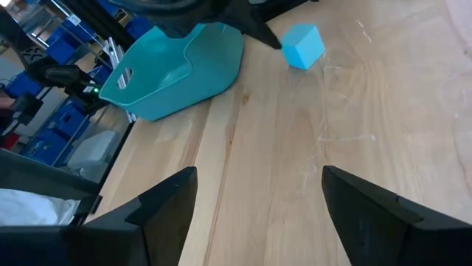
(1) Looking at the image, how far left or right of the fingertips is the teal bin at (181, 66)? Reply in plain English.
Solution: 0.110 meters left or so.
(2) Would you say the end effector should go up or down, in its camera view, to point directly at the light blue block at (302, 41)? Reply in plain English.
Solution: Move up in the image.
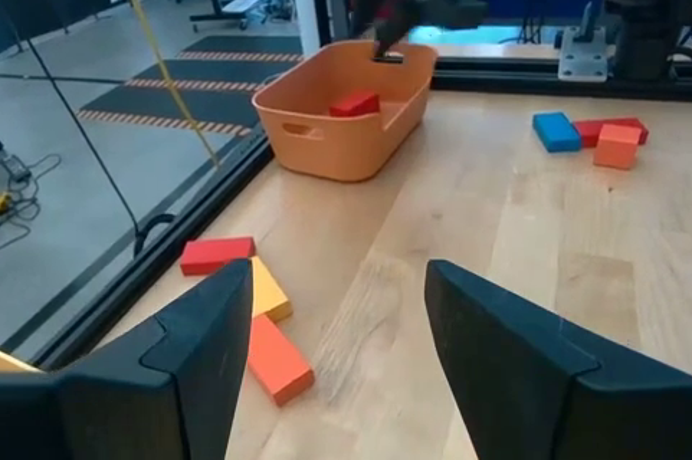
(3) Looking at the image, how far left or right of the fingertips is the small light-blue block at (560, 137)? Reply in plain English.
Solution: 0.248 meters right or so.
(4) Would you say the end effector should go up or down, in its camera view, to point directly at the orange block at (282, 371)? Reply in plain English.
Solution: Move down in the image.
